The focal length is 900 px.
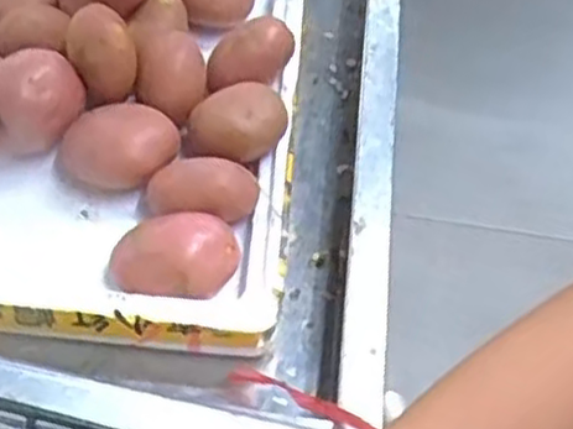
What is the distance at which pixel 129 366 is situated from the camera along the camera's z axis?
0.703m

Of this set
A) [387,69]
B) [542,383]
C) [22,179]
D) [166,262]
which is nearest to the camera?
[542,383]

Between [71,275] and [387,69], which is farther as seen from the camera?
[387,69]

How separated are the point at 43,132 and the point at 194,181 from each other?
13.5 centimetres

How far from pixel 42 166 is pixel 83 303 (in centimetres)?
16.4

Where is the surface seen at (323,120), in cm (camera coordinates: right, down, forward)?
(3.8, -9.6, 92.6)

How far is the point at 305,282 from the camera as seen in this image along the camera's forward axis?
77.9cm

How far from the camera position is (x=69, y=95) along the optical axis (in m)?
0.759

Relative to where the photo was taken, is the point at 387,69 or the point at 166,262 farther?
the point at 387,69

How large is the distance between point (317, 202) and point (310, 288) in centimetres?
10.9

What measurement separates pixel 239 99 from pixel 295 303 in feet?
0.594

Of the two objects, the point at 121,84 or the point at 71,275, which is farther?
the point at 121,84

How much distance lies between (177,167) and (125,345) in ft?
0.499

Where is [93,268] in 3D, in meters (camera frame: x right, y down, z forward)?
(-0.160, 0.045, 0.734)

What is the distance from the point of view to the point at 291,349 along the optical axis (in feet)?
2.404

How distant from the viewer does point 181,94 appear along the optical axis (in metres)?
0.804

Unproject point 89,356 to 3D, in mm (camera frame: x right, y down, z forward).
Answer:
(-157, 113, 704)

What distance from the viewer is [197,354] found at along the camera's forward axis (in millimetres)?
707

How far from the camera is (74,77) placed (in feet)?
2.531

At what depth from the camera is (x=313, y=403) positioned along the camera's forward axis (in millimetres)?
630

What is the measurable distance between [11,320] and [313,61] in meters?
0.481

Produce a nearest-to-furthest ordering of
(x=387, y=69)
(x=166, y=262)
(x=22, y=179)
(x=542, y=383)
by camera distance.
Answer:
1. (x=542, y=383)
2. (x=166, y=262)
3. (x=22, y=179)
4. (x=387, y=69)

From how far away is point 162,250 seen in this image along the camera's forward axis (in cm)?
70.1
